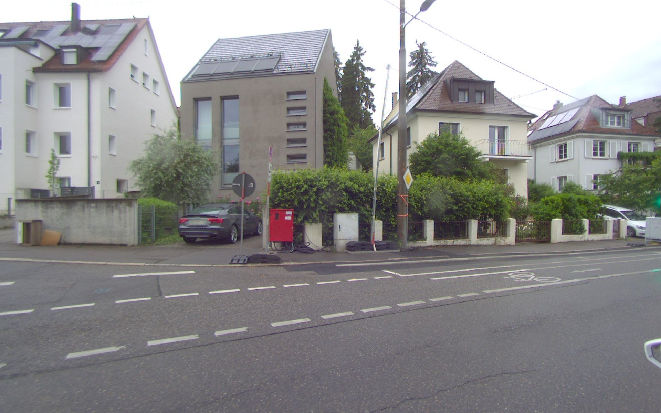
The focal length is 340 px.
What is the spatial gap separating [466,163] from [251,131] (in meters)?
11.7

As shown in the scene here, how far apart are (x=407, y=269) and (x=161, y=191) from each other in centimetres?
1147

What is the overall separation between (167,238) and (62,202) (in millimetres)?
3394

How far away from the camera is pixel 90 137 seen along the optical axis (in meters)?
21.5

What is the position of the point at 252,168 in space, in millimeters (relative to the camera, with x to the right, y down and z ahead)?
(-4395, -2140, 18539)

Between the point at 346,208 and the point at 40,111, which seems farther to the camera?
the point at 40,111

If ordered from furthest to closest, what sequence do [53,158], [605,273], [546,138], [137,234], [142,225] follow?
1. [546,138]
2. [53,158]
3. [142,225]
4. [137,234]
5. [605,273]

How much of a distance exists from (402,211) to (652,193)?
2081 cm

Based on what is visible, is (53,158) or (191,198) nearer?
(191,198)

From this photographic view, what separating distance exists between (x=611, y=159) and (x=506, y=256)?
2968 cm

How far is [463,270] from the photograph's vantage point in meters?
8.12

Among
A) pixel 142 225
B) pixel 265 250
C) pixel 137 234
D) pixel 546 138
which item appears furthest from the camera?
pixel 546 138

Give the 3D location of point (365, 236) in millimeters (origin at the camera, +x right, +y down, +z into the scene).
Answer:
(1213, 981, 12509)

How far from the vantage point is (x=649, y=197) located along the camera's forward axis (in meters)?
22.1

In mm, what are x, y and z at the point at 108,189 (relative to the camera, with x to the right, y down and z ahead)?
(-14873, -1218, 22423)

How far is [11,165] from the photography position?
66.2 feet

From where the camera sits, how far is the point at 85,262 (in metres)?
7.83

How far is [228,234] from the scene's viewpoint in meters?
12.0

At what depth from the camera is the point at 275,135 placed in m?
18.3

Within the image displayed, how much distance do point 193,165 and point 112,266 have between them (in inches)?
294

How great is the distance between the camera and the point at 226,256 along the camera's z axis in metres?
8.87

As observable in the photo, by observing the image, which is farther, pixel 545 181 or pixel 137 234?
pixel 545 181

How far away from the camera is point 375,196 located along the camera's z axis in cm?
1243
